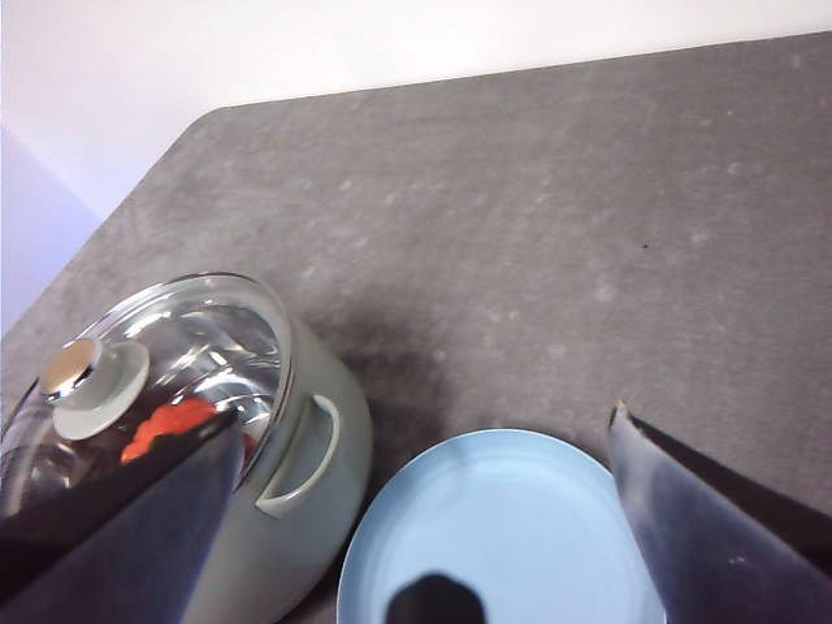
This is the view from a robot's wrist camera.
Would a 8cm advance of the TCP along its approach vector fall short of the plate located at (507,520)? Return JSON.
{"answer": true}

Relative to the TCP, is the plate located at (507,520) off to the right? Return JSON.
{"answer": true}

